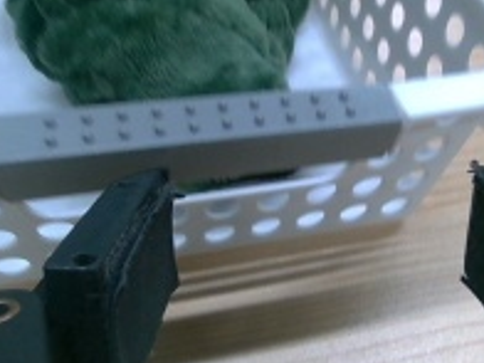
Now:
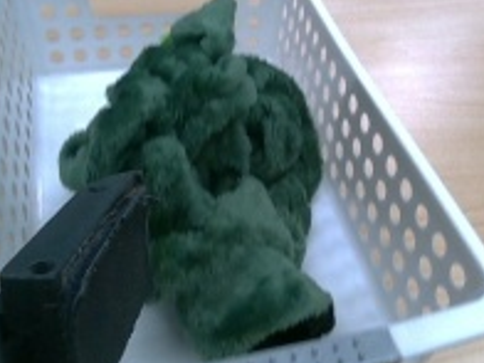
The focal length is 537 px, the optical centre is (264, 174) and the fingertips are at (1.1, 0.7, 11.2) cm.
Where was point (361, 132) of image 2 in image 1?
out of view
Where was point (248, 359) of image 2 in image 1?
[186, 102]
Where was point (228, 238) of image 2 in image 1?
[179, 1]
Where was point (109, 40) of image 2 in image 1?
out of view
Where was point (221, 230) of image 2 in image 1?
out of view
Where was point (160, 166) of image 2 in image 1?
out of view
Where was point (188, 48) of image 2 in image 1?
out of view
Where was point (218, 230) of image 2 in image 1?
out of view
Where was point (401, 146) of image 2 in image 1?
out of view
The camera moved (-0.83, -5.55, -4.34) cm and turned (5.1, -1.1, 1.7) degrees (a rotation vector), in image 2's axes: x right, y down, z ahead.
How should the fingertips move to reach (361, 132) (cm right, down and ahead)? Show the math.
Same point in image 1: out of view, so can't triangulate
Depth ≈ 24.8 cm
Right of the camera = (x − centre x) × depth / focal length = (361 − 264) × 24.8 / 537 = 4.5 cm
Down from the camera = (y − centre y) × depth / focal length = (132 − 174) × 24.8 / 537 = -1.9 cm
From the fingertips = (right, down, depth) − fingertips = (4.5, -1.9, 24.8) − (1.1, 0.7, 11.2) = (3.4, -2.6, 13.6) cm
Between the fingers? no
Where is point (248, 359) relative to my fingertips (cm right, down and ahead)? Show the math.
Same point in image 1: (186, 102)
Lens distortion: small
With the camera's turn undone = (186, 102) rotated by (-5.1, 1.1, -1.7) degrees = (196, 152)
Parallax in y = 152 − 359 = -207 px
Pixels from centre = 152 − 174 = -22 px
Depth = (focal length × move down − pixels from centre × move ahead) / parallax = (537 × (-5.55) − (-22) × (-4.34)) / (-207) = (-2980.35 − 95.48) / (-207) = -3075.83 / (-207) = 14.9 cm
Right of the camera = (x − centre x) × depth / focal length = (248 − 264) × 14.9 / 537 = -0.4 cm
Down from the camera = (y − centre y) × depth / focal length = (359 − 174) × 14.9 / 537 = 5.1 cm
From the fingertips = (right, down, depth) − fingertips = (-0.4, 5.1, 14.9) − (1.1, 0.7, 11.2) = (-1.5, 4.4, 3.7) cm
Between the fingers? no
